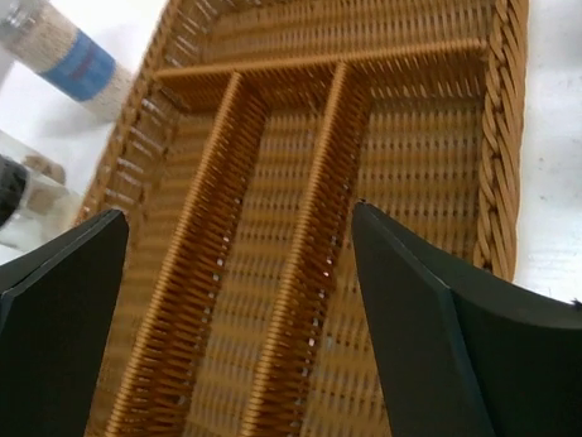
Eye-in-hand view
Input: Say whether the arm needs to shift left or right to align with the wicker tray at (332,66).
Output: Right.
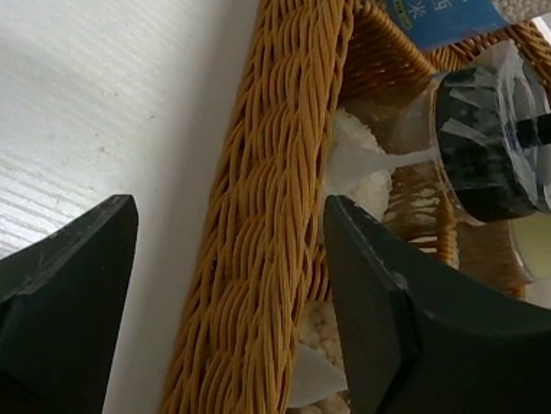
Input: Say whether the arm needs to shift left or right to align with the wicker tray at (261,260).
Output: Right.
